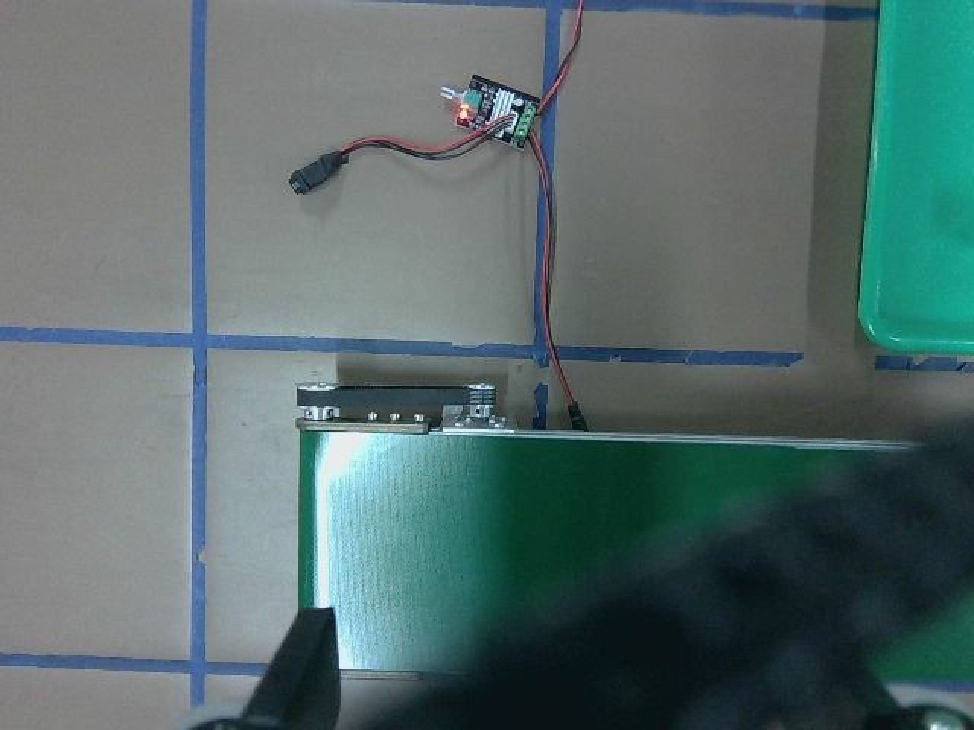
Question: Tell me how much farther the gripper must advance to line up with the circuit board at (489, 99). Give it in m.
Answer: About 0.341 m.

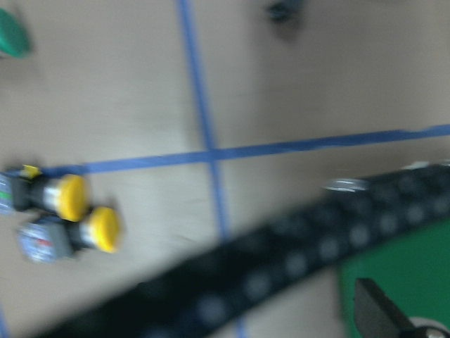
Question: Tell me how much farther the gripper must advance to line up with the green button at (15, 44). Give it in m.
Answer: About 0.109 m.

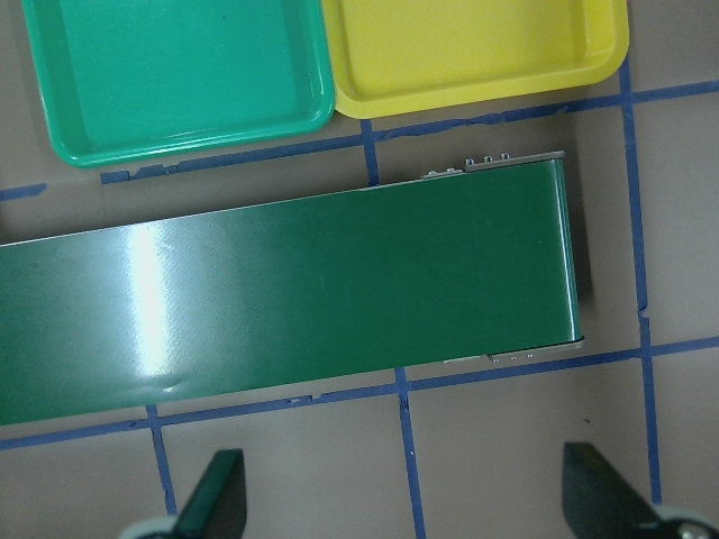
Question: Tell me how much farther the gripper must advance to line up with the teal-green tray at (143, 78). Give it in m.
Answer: About 0.330 m.

